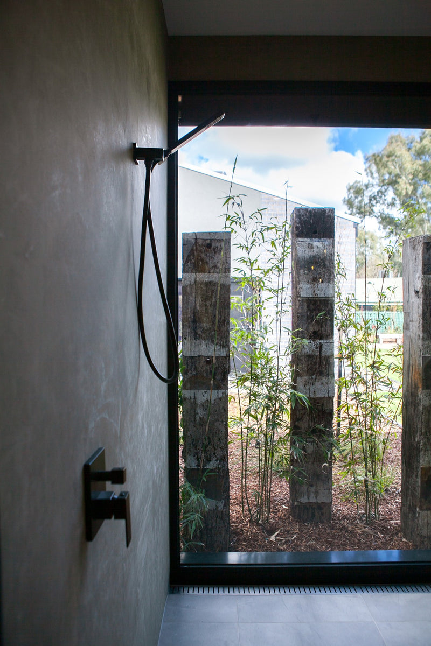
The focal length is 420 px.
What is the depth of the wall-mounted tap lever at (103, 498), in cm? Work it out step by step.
Edges: (101, 447), (127, 547)
Real size: about 19.2 cm
Size in the image = sqrt((127 - 101)^2 + (547 - 447)^2) = 103 px
Depth = focal length * real size / size in the image = 420 * 19.2 / 103 = 78.3 cm
